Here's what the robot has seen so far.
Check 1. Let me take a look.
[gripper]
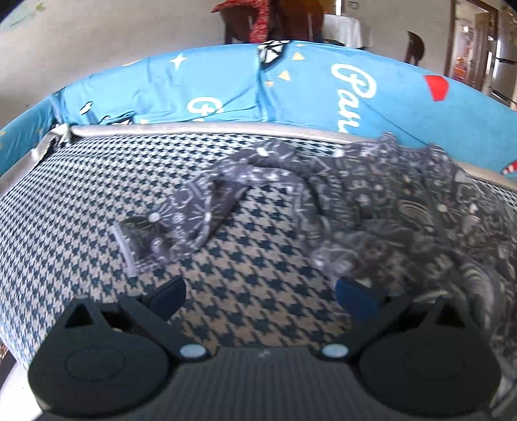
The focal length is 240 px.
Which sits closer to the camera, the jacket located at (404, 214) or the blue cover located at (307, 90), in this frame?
Weighing the jacket located at (404, 214) against the blue cover located at (307, 90) for camera distance, the nearer is the jacket.

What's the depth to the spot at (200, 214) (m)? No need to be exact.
The distance between the lens and the spot at (200, 214) is 0.27 m.

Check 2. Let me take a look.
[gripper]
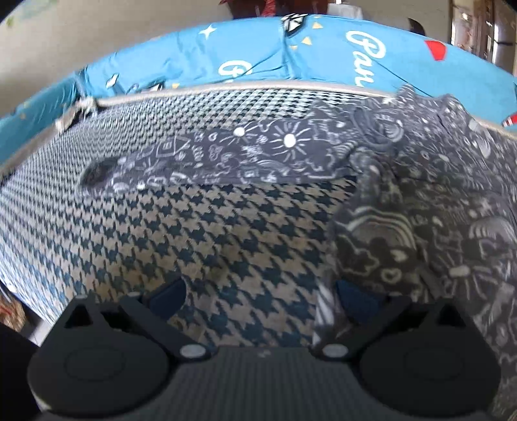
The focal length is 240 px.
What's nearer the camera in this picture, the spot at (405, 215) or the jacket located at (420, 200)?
Comparing how far the spot at (405, 215) and the jacket located at (420, 200) are from the camera, the nearer is the spot at (405, 215).

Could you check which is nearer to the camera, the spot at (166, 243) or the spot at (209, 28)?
The nearer to the camera, of the spot at (166, 243) and the spot at (209, 28), is the spot at (166, 243).

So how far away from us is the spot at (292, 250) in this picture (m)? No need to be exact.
The spot at (292, 250) appears at a camera distance of 0.18 m.

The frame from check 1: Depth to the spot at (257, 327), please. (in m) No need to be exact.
The z-distance from the camera to the spot at (257, 327) is 0.20 m.

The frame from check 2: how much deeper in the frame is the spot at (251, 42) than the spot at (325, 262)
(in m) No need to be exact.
Along the optical axis, the spot at (251, 42) lies beyond the spot at (325, 262) by 0.25 m.

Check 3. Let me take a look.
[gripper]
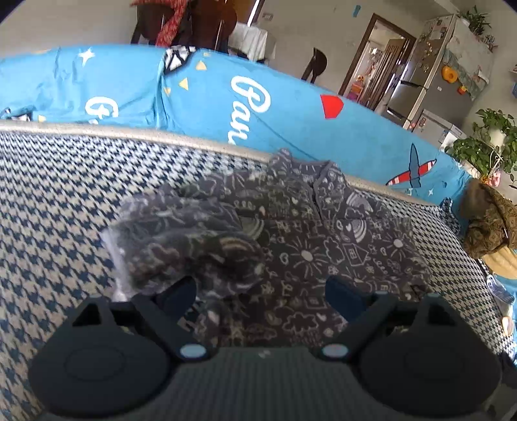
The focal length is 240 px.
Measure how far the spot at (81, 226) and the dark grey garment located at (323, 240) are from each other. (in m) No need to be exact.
Measured in 3D, the distance from the spot at (81, 226) to the dark grey garment located at (323, 240) is 0.32 m.

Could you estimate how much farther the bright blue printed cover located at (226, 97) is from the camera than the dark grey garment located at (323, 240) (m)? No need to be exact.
Relative to the dark grey garment located at (323, 240), the bright blue printed cover located at (226, 97) is further back by 0.08 m.

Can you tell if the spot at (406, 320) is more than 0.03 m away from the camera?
yes

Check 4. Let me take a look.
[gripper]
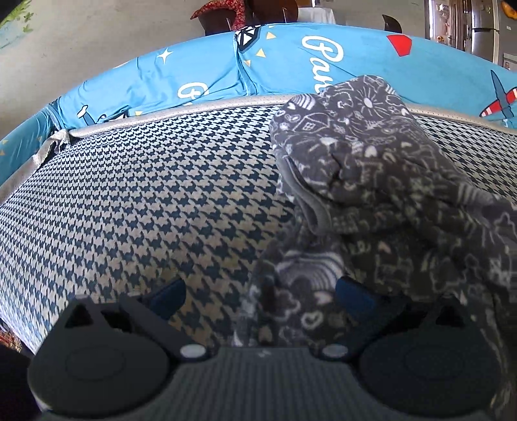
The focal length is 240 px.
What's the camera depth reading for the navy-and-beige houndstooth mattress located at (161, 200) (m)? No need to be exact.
The z-distance from the camera to the navy-and-beige houndstooth mattress located at (161, 200) is 0.27 m.

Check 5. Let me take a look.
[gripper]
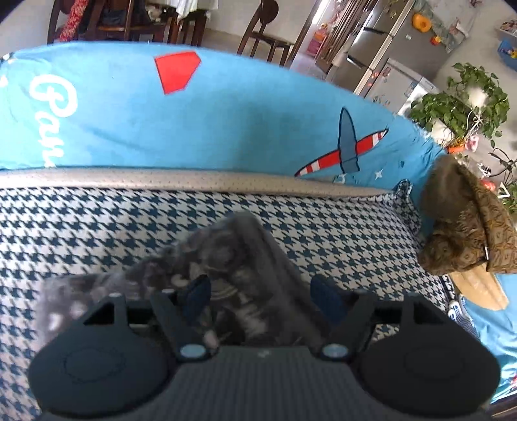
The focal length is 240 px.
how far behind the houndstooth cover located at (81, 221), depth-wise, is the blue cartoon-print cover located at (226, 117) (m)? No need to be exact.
The blue cartoon-print cover located at (226, 117) sits deeper in the scene than the houndstooth cover located at (81, 221), by 0.07 m.

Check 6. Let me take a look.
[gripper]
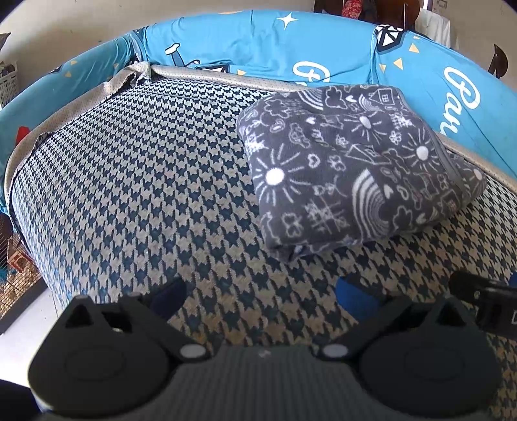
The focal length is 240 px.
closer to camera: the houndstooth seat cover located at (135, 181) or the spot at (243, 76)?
Of the houndstooth seat cover located at (135, 181) and the spot at (243, 76), the shallower in depth is the houndstooth seat cover located at (135, 181).

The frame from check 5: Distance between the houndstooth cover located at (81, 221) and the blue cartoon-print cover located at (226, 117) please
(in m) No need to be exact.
A straight line from the houndstooth cover located at (81, 221) to the blue cartoon-print cover located at (226, 117) would be 0.23 m long.

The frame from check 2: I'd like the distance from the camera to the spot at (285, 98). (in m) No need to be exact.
The range from the camera to the spot at (285, 98) is 0.39 m.

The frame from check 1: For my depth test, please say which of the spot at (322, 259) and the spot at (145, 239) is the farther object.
Given the spot at (322, 259) and the spot at (145, 239), the farther one from the lens is the spot at (145, 239).

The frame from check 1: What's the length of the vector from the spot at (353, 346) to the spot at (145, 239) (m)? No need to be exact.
The spot at (353, 346) and the spot at (145, 239) sit about 0.24 m from each other.

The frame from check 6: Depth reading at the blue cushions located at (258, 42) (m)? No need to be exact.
From where the picture was taken, the blue cushions located at (258, 42) are about 0.41 m away.

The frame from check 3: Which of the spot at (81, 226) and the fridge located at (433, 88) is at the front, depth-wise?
Weighing the spot at (81, 226) against the fridge located at (433, 88) for camera distance, the nearer is the spot at (81, 226).

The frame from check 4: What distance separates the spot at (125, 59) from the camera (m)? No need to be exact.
The distance between the lens and the spot at (125, 59) is 1.03 m.

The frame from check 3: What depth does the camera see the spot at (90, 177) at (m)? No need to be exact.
The camera is separated from the spot at (90, 177) by 0.28 m.

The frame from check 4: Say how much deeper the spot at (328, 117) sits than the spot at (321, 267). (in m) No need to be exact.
Taking the spot at (321, 267) as the reference, the spot at (328, 117) is farther away by 0.09 m.

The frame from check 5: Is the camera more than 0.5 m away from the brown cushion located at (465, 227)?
no

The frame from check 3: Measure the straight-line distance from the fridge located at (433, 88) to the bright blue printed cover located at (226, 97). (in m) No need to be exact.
A straight line from the fridge located at (433, 88) to the bright blue printed cover located at (226, 97) would be 2.11 m long.

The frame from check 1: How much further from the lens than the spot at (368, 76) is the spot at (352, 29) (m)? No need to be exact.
The extra depth of the spot at (352, 29) over the spot at (368, 76) is 0.91 m.

